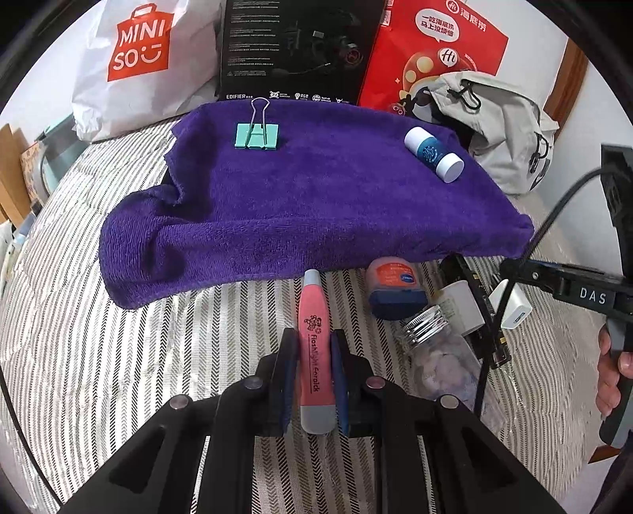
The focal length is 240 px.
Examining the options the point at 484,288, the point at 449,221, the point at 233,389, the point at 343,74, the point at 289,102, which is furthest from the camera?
the point at 343,74

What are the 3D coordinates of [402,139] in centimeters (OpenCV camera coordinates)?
(11.9, -17.8, 27.1)

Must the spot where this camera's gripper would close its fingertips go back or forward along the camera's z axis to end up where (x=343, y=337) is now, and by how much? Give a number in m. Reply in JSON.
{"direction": "back", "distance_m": 0.020}

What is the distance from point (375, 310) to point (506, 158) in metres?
0.330

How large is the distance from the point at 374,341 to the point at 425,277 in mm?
67

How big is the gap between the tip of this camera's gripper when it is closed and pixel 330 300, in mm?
26

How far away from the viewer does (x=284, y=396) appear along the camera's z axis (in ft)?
0.237

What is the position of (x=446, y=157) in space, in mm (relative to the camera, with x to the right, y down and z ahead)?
(149, -130, 218)

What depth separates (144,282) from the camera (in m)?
0.111

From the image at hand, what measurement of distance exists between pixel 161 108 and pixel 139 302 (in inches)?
10.86

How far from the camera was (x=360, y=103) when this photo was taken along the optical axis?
307mm

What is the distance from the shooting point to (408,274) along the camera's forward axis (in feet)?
0.459

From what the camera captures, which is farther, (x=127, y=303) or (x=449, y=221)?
(x=449, y=221)

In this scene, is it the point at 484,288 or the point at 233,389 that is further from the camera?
the point at 484,288

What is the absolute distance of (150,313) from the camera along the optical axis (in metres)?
0.120

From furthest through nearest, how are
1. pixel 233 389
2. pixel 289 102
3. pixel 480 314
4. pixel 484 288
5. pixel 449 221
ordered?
pixel 289 102 → pixel 449 221 → pixel 484 288 → pixel 480 314 → pixel 233 389

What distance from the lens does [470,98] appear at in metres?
0.209

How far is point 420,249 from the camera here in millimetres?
152

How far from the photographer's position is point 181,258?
117 mm

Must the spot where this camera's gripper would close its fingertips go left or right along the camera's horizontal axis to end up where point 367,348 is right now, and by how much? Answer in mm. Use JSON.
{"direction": "right", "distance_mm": 31}

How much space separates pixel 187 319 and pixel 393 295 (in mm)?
117

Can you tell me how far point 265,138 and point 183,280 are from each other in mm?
159

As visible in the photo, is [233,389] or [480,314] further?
[480,314]

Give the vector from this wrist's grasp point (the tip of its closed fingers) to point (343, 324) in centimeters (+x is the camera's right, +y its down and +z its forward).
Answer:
(1.8, -0.6, 0.6)

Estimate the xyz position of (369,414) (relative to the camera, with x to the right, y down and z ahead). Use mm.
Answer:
(18, 44, 66)

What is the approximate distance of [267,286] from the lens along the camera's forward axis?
0.143m

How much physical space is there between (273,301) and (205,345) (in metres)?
0.046
